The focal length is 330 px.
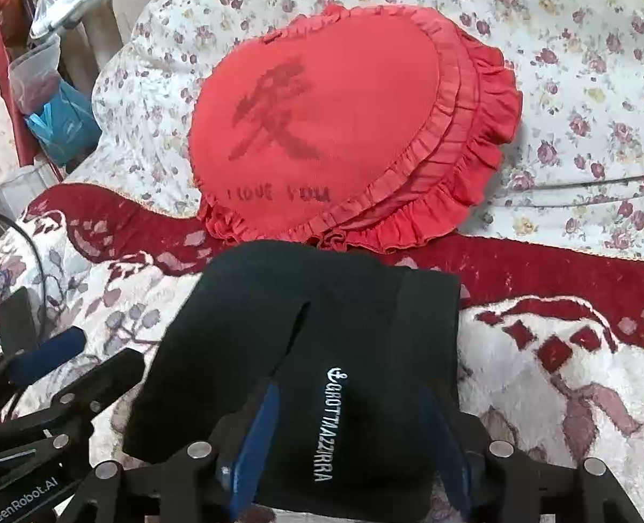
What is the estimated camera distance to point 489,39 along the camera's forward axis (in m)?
0.315

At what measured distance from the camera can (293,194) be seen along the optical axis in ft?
1.101

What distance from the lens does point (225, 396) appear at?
0.581ft

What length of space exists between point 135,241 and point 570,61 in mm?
698

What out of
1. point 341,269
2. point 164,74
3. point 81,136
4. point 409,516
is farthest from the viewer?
point 81,136

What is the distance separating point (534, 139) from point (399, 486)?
37.8 centimetres

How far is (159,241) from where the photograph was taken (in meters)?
0.471

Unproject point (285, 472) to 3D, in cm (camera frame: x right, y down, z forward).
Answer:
(-2.0, 10.3, 14.0)

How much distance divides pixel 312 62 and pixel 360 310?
0.898 feet

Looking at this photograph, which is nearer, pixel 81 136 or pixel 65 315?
pixel 65 315

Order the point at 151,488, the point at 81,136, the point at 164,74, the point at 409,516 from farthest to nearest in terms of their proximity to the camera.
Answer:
the point at 81,136 > the point at 164,74 > the point at 409,516 > the point at 151,488

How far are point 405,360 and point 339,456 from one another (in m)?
0.065

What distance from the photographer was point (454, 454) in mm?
71

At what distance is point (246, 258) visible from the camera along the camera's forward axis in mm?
253

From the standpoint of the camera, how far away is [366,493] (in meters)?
0.128

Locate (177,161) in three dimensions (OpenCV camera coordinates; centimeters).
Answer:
(-26.7, -19.0, 55.6)

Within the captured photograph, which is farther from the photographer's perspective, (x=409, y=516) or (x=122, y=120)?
(x=122, y=120)

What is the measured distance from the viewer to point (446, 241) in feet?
1.028

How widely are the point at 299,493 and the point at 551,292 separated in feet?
0.802

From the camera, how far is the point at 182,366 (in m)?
0.195

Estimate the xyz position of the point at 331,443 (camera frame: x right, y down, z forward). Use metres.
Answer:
(0.004, 0.088, 0.144)

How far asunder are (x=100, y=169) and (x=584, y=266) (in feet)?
2.901

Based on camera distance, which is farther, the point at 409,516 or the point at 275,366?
the point at 275,366
